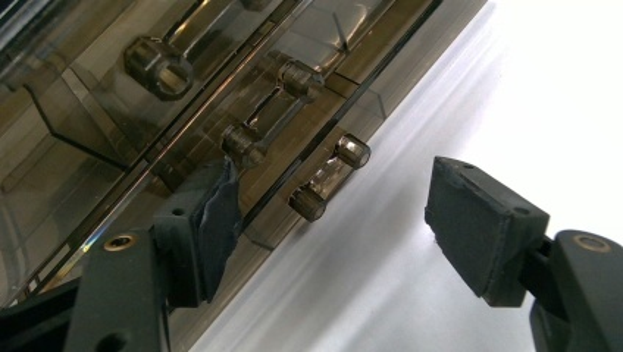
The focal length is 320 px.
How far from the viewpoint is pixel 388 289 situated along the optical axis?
114 mm

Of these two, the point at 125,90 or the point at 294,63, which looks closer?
the point at 125,90

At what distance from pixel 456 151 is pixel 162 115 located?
10.5 cm

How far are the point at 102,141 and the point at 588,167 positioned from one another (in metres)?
0.15

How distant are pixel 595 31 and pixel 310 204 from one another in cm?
13.1

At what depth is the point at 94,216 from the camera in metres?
0.07

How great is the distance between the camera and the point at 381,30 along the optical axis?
0.11 meters

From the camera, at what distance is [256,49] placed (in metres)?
0.08

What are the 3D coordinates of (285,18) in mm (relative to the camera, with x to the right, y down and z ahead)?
(-7, -42, 84)

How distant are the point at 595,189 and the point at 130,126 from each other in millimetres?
140

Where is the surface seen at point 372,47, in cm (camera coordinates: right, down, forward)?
(2.2, -4.7, 11.5)

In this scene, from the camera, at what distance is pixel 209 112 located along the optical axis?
8.5 centimetres

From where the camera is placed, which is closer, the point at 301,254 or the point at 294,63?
the point at 294,63

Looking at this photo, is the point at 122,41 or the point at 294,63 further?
the point at 294,63

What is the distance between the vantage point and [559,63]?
12.4 centimetres

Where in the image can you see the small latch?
(329, 178)

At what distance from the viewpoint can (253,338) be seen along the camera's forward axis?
0.404 feet

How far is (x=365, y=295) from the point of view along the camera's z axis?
116 millimetres
